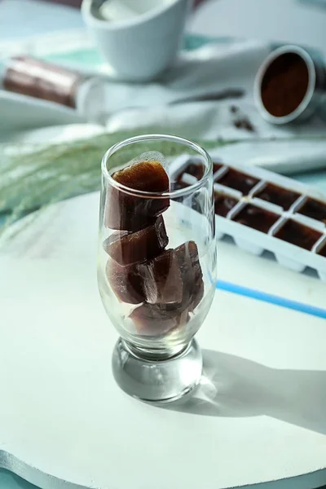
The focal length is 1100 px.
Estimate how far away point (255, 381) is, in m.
0.671
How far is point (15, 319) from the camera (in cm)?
70.9
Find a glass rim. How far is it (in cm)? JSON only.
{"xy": [157, 193], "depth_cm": 57.6}
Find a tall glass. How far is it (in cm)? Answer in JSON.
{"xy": [156, 262], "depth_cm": 59.4}
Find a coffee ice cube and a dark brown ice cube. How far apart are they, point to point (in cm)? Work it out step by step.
Coffee ice cube: at (136, 204), depth ≈ 58.3 cm
Dark brown ice cube: at (190, 275), depth ≈ 60.8 cm
Gap across the image ≈ 4.8 cm
Depth gap = 60.8 − 58.3 = 2.5 cm
Distance = √(gap across the image² + depth gap²) = √(4.8² + 2.5²) = 5.4 cm
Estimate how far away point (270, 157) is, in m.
0.875
